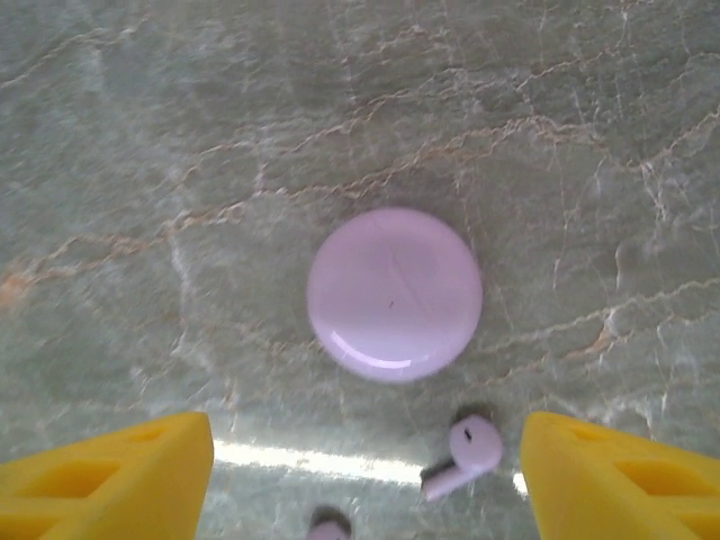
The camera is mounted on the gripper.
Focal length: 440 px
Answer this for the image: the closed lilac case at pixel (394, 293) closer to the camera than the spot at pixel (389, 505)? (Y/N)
Y

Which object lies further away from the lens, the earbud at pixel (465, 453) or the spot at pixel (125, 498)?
the earbud at pixel (465, 453)

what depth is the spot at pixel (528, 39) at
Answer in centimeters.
roughly 12.4 cm

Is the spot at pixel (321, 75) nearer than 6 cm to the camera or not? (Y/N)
N

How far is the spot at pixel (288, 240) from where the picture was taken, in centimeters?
roughly 13.9 cm

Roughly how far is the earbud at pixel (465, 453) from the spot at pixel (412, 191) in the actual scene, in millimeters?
roughly 81 mm

